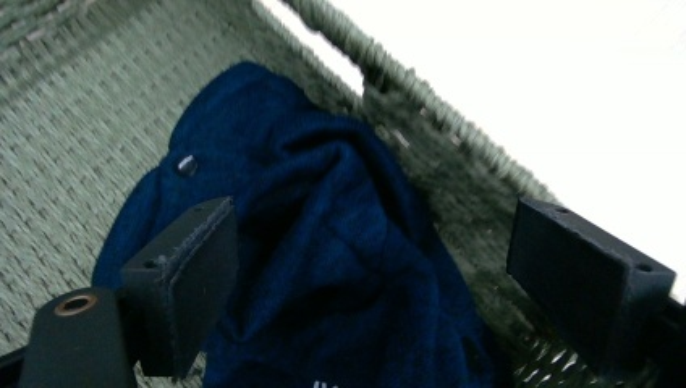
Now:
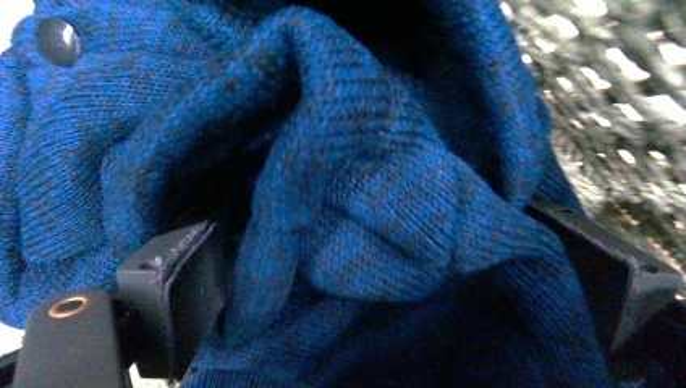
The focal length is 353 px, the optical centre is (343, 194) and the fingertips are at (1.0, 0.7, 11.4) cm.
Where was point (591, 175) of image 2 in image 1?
[465, 257]
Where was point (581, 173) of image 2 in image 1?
[460, 255]
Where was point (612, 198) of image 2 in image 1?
[479, 271]
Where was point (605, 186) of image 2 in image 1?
[473, 263]
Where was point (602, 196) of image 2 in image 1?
[473, 269]
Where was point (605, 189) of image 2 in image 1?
[474, 265]
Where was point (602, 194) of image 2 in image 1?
[473, 268]
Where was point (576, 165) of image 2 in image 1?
[457, 251]
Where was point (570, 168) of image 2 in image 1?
[455, 253]
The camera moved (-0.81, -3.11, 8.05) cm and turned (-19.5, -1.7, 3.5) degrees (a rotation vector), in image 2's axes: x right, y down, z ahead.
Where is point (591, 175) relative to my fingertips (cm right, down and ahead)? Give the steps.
Same point in image 1: (465, 257)
Lens distortion: small
With the camera's turn undone = (465, 257) rotated by (19.5, 1.7, -3.5) degrees = (477, 128)
Parallax in x = 477 - 591 = -114 px
Pixels from centre = 477 - 343 = 134 px
Depth = (focal length * move right - pixels from centre * move ahead) / parallax = (353 * (-0.81) - 134 * 8.05) / (-114) = (-285.93 - 1078.7) / (-114) = -1364.63 / (-114) = 12.0 cm
Right of the camera = (x - centre x) * depth / focal length = (591 - 343) * 12.0 / 353 = 8.4 cm
Down from the camera = (y - centre y) * depth / focal length = (175 - 194) * 12.0 / 353 = -0.6 cm
From the fingertips = (right, down, depth) - fingertips = (8.4, -0.6, 12.0) - (1.0, 0.7, 11.4) = (7.4, -1.3, 0.6) cm
Between the fingers? no
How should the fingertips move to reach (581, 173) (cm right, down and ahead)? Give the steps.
Same point in image 1: (460, 255)
Lens distortion: small
With the camera's turn undone = (460, 255) rotated by (19.5, 1.7, -3.5) degrees = (472, 126)
Parallax in x = 472 - 581 = -109 px
Pixels from centre = 472 - 343 = 129 px
Depth = (focal length * move right - pixels from centre * move ahead) / parallax = (353 * (-0.81) - 129 * 8.05) / (-109) = (-285.93 - 1038.45) / (-109) = -1324.38 / (-109) = 12.2 cm
Right of the camera = (x - centre x) * depth / focal length = (581 - 343) * 12.2 / 353 = 8.2 cm
Down from the camera = (y - centre y) * depth / focal length = (173 - 194) * 12.2 / 353 = -0.7 cm
From the fingertips = (right, down, depth) - fingertips = (8.2, -0.7, 12.2) - (1.0, 0.7, 11.4) = (7.2, -1.4, 0.8) cm
Between the fingers? no
